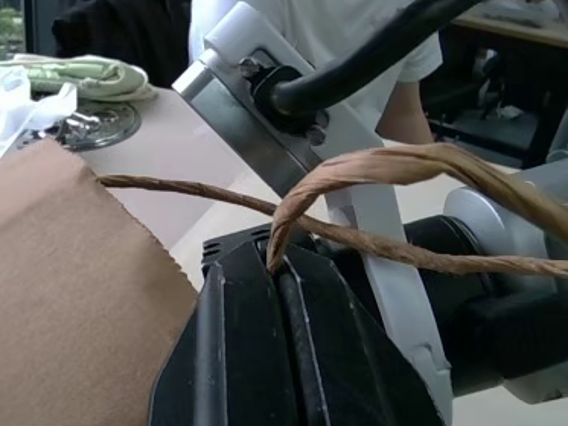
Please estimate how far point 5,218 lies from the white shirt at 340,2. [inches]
The distance is about 33.0 inches.

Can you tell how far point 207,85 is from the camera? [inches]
Maybe 4.9 inches.

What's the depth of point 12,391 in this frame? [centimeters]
I'd say 9.0 centimeters.

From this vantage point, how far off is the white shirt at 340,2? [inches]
It's about 35.0 inches away.

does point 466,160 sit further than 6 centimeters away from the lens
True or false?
True

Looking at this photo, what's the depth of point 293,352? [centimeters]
Somewhere near 6.7 centimeters.

